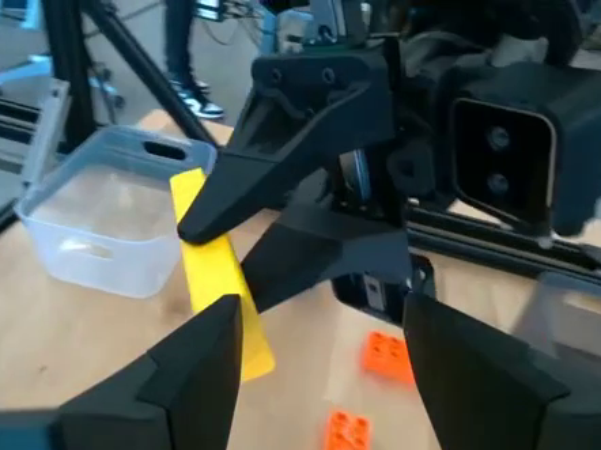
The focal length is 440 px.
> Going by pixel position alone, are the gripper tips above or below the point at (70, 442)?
above
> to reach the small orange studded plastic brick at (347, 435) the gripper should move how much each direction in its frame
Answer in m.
right 0.036 m, down 0.205 m, forward 0.170 m
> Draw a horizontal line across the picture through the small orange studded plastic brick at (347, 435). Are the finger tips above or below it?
above
